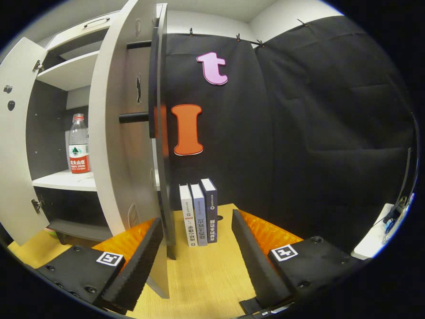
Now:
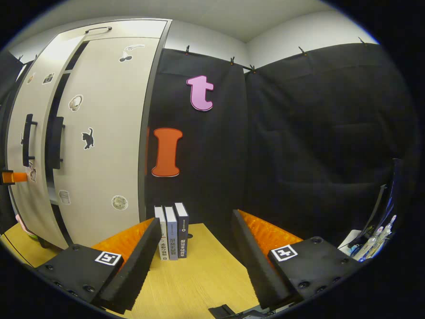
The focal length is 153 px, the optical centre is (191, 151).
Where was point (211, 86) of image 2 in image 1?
[223, 61]
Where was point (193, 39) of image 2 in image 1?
[194, 24]
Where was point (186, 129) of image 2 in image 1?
[204, 104]
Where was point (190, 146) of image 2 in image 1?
[211, 120]
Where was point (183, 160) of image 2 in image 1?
[205, 136]
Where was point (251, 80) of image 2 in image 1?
[262, 53]
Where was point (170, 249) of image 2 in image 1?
[198, 233]
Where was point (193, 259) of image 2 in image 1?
[224, 244]
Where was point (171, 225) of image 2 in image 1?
[198, 202]
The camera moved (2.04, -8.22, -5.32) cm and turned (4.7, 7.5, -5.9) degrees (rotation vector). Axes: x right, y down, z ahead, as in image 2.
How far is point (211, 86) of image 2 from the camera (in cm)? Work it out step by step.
Match in image 1: (223, 61)
Lens distortion: too large to triangulate
Depth ≈ 97.7 cm
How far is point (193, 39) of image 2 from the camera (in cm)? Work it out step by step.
Match in image 1: (194, 24)
Lens distortion: too large to triangulate
Depth ≈ 144.8 cm
